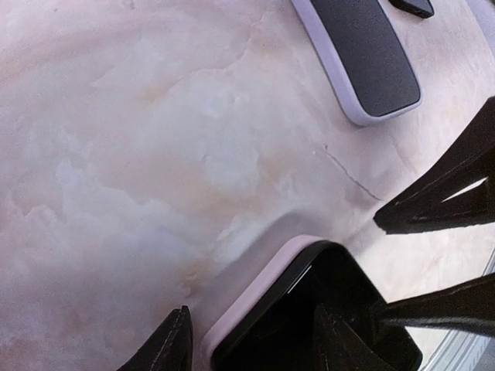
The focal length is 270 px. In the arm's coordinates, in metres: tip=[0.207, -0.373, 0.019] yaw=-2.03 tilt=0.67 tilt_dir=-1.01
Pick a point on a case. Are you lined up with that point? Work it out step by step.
Case: pixel (251, 302)
Spot straight below the gripper: (251, 321)
Offset right in the image ≈ 0.001 m
Offset up in the image ≈ 0.006 m
Image right, in the arm's axes = (cos(yaw), sin(yaw)) = (cos(-2.03), sin(-2.03)) = (-0.443, -0.896)
Image up, in the arm's axes = (-sin(yaw), cos(yaw)) = (0.896, -0.443)
Move = offset right × image right + offset up × image up = 0.001 × (-0.443, -0.896) + 0.006 × (0.896, -0.443) = (0.005, -0.004) m
Goal = tip + move = (0.207, -0.373) + (0.005, -0.004) = (0.212, -0.377) m
Distance to move = √(0.005² + (-0.004)²) = 0.006 m
Lined up (within 0.02 m)? 0.006 < 0.02, so yes
